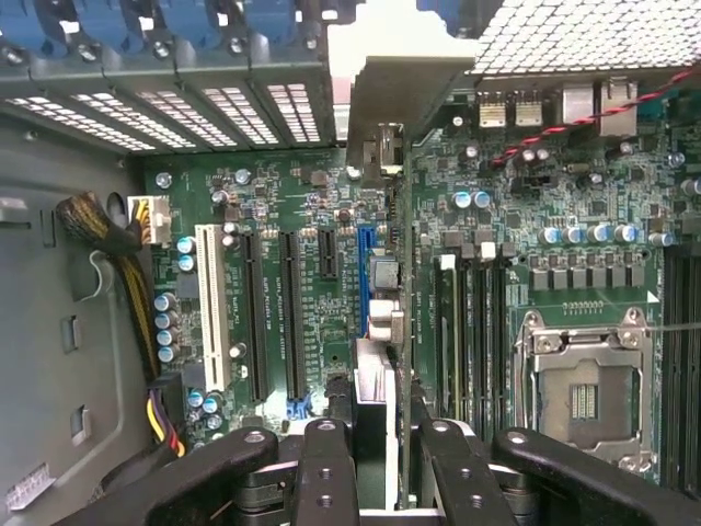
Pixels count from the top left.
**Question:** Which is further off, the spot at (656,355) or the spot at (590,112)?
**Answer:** spot at (656,355)

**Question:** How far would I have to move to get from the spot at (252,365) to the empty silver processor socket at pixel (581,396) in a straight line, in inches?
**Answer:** 7.0

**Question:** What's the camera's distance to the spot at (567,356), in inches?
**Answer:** 9.0

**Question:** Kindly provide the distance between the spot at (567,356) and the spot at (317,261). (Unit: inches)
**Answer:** 5.6

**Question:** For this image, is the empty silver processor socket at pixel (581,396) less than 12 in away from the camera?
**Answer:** yep

